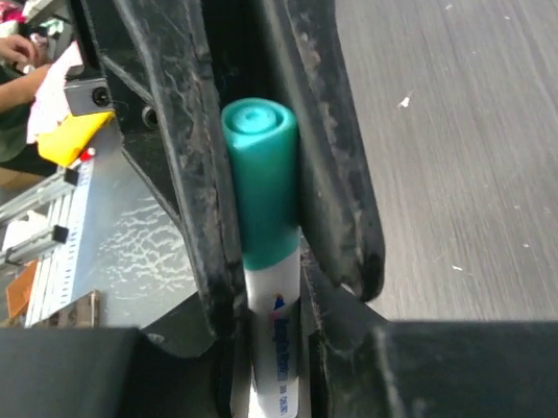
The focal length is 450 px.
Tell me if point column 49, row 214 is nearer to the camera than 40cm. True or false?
False.
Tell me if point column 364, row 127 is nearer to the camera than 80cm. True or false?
True.
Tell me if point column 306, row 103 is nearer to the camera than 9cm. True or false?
True.
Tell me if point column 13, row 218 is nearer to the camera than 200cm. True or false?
True.
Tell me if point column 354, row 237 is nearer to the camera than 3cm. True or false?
False.
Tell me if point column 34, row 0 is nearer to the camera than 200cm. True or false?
True.
